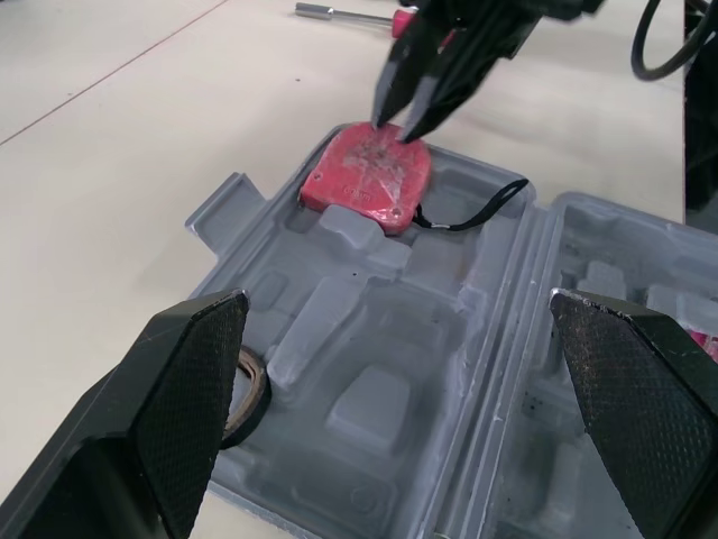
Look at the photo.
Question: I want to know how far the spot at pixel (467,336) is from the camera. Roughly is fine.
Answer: 7 inches

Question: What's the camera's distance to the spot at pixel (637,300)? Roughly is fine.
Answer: 8 inches

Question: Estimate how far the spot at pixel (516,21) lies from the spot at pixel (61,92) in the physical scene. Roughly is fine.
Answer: 12 inches

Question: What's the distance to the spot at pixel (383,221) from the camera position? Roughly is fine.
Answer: 9 inches

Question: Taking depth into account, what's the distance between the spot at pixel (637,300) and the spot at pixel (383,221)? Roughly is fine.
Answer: 5 inches

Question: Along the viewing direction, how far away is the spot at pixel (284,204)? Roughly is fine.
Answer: 9 inches

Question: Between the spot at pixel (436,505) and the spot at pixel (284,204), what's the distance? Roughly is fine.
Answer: 6 inches

